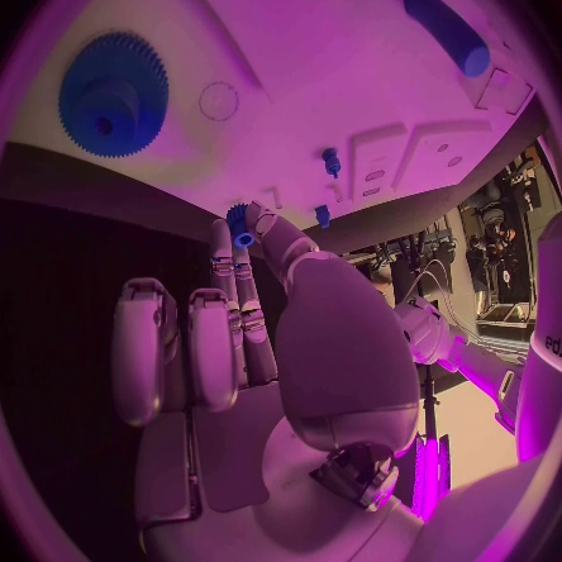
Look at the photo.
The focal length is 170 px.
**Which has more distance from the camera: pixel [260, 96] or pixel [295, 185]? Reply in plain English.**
Ranking pixel [295, 185] and pixel [260, 96] by depth, the farther comes out as pixel [295, 185].

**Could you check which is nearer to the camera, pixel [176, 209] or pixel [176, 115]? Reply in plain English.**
Between pixel [176, 115] and pixel [176, 209], the nearer to the camera turns out to be pixel [176, 115].

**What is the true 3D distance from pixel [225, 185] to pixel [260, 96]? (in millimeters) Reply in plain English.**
The distance of pixel [225, 185] from pixel [260, 96] is about 84 mm.

